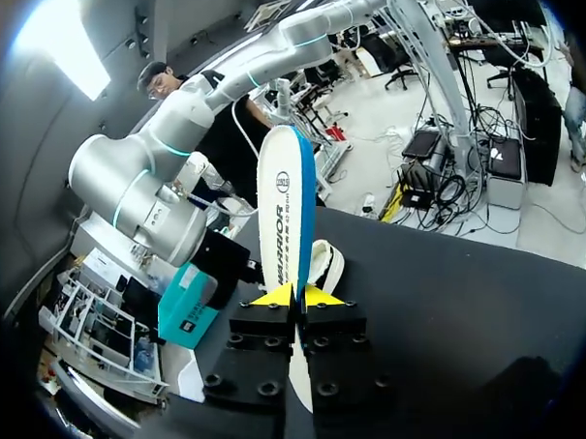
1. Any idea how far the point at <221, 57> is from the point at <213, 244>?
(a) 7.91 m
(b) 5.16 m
b
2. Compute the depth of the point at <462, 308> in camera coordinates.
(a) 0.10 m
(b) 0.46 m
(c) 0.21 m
c
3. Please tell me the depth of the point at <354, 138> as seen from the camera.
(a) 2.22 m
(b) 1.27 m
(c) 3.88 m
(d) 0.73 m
a
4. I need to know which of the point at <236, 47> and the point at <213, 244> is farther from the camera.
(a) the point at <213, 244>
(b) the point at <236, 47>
b
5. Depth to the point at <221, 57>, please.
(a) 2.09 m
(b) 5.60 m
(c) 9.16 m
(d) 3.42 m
d
